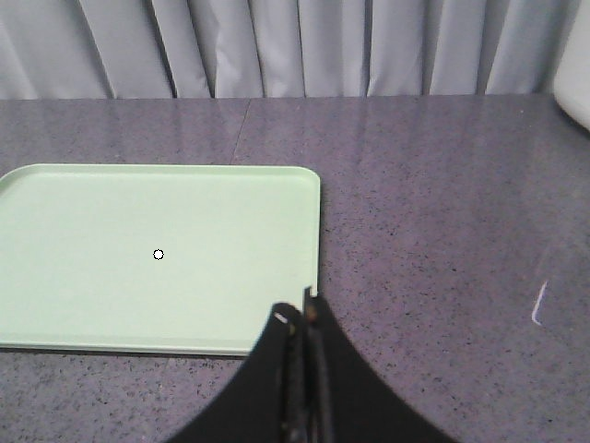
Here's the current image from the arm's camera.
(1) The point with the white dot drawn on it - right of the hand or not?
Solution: no
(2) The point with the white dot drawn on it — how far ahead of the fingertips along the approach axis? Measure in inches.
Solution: Close to 12 inches.
